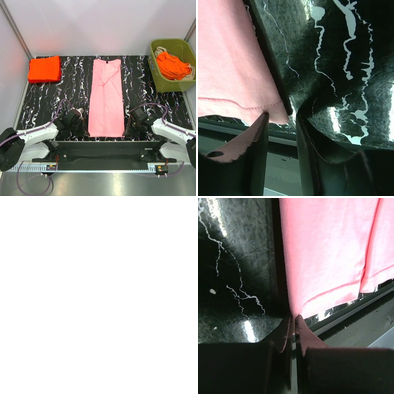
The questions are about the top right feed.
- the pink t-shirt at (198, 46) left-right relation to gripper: Left.
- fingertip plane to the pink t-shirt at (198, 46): 3 centimetres.
